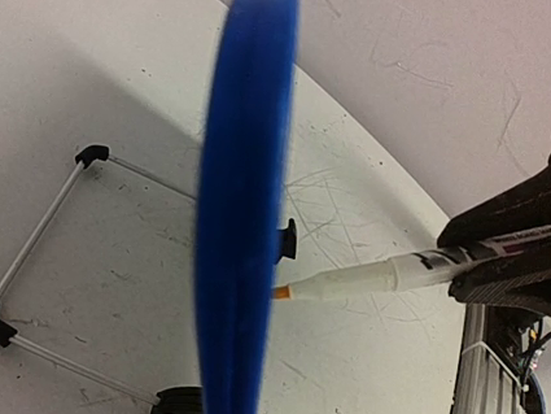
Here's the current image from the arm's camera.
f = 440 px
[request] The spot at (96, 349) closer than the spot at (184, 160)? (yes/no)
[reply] yes
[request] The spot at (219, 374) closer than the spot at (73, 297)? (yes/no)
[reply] yes
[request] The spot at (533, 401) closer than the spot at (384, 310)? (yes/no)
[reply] no
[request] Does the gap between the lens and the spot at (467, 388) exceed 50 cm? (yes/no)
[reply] no
